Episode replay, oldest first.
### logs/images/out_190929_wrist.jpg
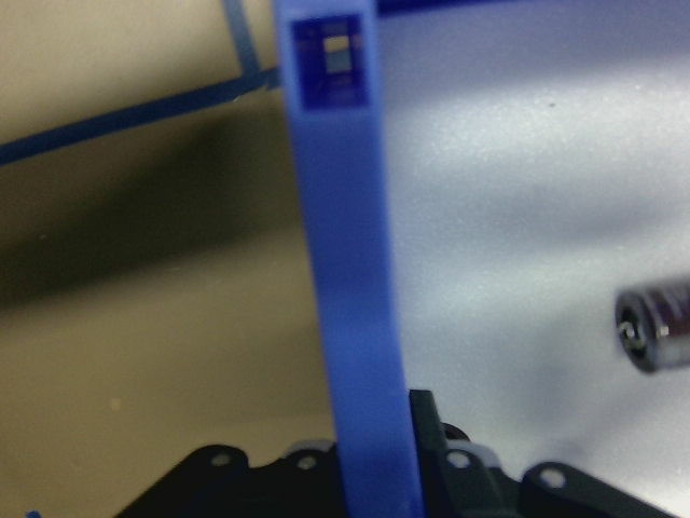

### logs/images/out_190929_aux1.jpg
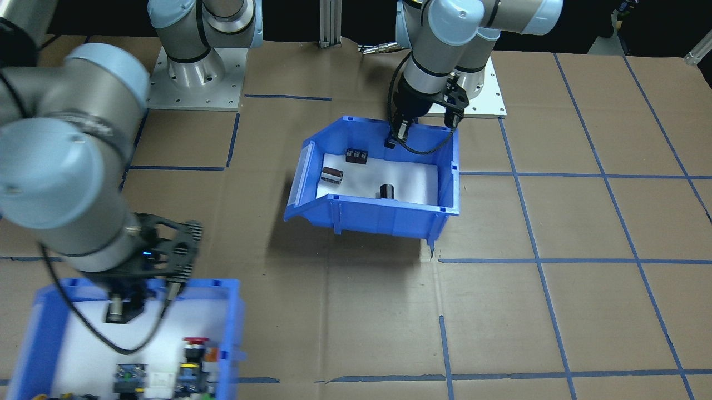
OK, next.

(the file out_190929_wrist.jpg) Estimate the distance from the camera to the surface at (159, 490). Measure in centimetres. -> 10.2 cm
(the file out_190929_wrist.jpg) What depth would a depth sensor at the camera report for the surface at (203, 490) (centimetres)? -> 10.2 cm
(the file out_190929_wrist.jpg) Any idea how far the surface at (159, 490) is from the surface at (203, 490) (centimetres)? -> 0.9 cm
